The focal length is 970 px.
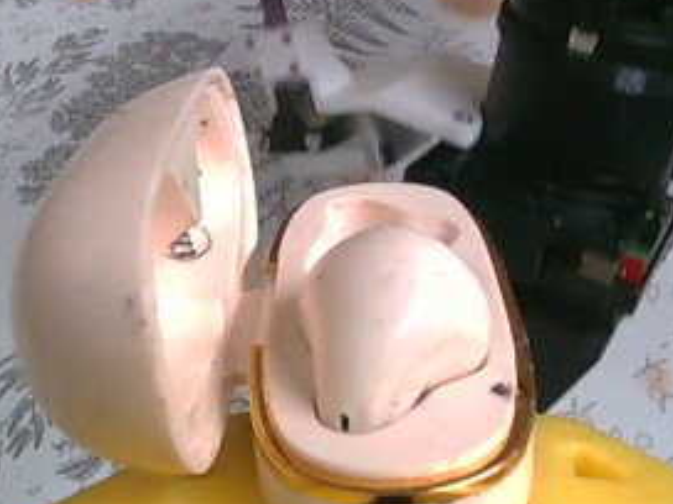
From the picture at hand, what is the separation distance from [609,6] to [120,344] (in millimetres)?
199

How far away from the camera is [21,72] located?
0.490 m

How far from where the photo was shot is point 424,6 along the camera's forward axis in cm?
56.1

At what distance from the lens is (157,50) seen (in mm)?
510

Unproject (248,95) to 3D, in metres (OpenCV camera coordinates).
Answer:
(-0.045, -0.081, 0.489)

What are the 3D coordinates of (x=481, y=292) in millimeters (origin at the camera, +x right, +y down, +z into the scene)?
(11, 3, 77)

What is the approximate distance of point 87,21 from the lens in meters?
0.527

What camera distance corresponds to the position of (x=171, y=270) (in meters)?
0.078

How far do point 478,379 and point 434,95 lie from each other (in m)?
0.215

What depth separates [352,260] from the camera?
71 millimetres

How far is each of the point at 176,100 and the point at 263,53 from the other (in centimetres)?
21.0

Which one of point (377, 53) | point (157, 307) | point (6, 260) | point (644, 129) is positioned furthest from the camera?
point (377, 53)

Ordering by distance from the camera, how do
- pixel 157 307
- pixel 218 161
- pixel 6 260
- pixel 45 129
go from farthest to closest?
pixel 45 129, pixel 6 260, pixel 218 161, pixel 157 307

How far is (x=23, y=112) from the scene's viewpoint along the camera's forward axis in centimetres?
46.8

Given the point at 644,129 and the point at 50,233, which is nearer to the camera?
the point at 50,233

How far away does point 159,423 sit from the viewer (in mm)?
69

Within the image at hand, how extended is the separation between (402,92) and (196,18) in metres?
0.287

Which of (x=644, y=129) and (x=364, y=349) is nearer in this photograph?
(x=364, y=349)

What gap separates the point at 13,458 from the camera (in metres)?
0.340

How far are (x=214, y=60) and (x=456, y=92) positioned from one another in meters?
0.255

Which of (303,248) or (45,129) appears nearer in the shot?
(303,248)

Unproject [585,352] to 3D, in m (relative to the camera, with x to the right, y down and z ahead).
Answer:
(0.068, 0.027, 0.266)

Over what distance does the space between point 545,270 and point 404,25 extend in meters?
0.322
